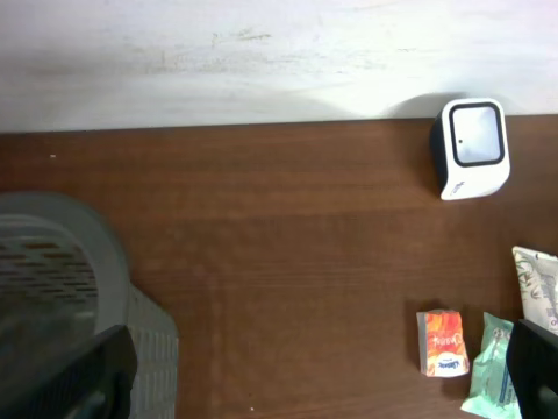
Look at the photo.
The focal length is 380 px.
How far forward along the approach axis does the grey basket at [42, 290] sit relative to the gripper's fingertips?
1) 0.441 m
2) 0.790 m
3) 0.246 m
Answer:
3)
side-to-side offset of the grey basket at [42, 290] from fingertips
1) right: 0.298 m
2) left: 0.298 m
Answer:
2)
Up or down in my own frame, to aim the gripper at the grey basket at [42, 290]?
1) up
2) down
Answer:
2)
